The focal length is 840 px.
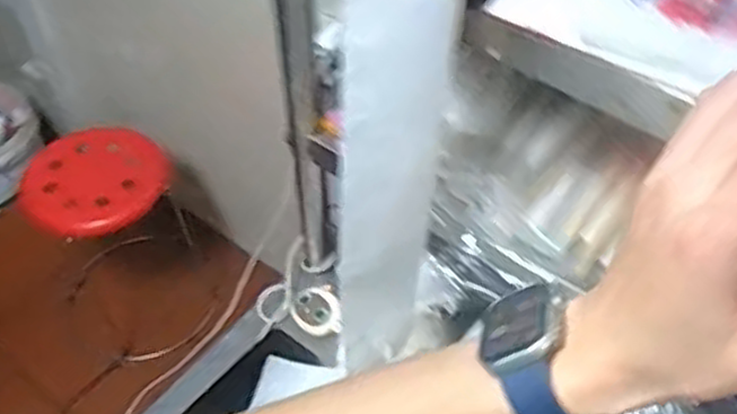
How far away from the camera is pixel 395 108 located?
0.64 m

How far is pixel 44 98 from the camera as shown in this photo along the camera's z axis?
218.0cm

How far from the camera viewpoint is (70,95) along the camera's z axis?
2189 millimetres

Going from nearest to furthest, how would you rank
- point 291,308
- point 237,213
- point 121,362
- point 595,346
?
point 595,346, point 291,308, point 121,362, point 237,213

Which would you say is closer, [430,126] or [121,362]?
[430,126]

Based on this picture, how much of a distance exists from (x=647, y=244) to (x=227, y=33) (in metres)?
1.86

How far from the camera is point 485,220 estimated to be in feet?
2.59

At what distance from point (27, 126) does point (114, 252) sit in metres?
0.46

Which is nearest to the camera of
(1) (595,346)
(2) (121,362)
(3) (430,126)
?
(1) (595,346)

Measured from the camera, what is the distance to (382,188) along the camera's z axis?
682mm

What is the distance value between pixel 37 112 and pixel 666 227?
6.999 ft

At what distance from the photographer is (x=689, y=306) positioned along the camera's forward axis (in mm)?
286

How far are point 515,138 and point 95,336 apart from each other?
4.587ft

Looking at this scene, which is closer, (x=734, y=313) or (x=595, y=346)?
(x=734, y=313)

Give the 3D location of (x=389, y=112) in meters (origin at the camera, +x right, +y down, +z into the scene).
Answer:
(0.017, -0.072, 0.642)

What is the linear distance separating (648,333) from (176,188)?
1701 mm

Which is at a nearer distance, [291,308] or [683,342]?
[683,342]

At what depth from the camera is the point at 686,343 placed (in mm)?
296

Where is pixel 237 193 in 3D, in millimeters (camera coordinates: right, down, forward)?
(-331, -33, 2170)

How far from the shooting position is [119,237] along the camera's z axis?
1.99 meters

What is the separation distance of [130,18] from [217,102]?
283mm

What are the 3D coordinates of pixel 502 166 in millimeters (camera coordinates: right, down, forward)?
(125, -38, 777)

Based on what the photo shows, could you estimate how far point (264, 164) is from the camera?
2140mm
